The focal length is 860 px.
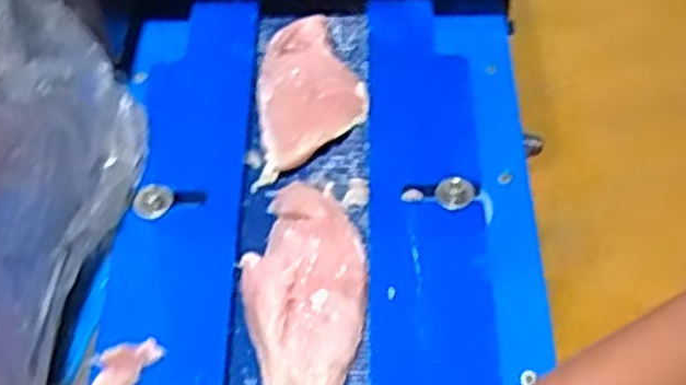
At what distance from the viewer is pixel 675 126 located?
1.803 m

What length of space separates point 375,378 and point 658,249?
1.247m

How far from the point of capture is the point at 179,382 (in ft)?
1.914

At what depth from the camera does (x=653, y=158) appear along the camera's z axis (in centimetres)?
172.5

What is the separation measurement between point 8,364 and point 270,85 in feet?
1.038

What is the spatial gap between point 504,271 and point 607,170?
44.88 inches

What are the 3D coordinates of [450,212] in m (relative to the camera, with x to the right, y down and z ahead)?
(0.082, 0.015, 0.654)

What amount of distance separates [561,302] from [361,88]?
1.003 metres

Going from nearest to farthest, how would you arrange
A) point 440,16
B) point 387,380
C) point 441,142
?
1. point 387,380
2. point 441,142
3. point 440,16

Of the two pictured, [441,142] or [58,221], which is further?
[441,142]

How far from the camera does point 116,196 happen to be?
2.194 ft

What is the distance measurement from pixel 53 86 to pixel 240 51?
0.819 feet

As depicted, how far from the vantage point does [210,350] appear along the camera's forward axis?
1.977ft

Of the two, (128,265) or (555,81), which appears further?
(555,81)

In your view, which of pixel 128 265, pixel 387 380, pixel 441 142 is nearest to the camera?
pixel 387 380

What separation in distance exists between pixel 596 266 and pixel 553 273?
93 millimetres

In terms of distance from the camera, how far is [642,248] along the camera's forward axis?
1667mm

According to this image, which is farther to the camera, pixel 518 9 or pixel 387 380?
pixel 518 9

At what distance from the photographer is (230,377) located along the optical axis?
1.996ft

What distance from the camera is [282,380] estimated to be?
1.913 ft

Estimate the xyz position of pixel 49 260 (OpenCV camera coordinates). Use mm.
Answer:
(-203, 47, 609)

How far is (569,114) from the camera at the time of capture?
1764 mm

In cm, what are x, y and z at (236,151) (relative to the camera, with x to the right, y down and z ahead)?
(-8.8, -3.4, 72.4)
